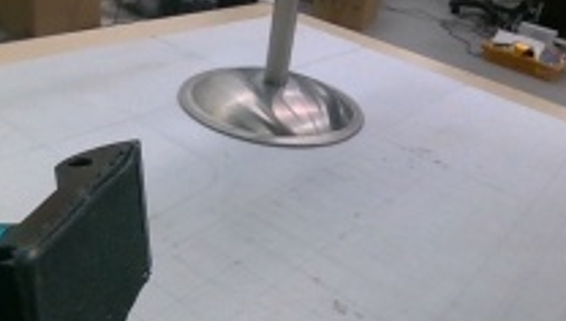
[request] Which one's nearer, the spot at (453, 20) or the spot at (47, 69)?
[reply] The spot at (47, 69).
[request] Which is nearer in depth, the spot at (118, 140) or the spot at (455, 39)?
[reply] The spot at (118, 140).
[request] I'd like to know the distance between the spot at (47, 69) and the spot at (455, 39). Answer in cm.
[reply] 305.2 centimetres.
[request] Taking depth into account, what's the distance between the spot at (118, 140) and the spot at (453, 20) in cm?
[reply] 355.7 centimetres.
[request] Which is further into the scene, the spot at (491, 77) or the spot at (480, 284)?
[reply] The spot at (491, 77).
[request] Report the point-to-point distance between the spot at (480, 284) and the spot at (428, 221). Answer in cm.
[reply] 5.7 centimetres.
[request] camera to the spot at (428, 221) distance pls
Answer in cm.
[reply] 35.4 centimetres.
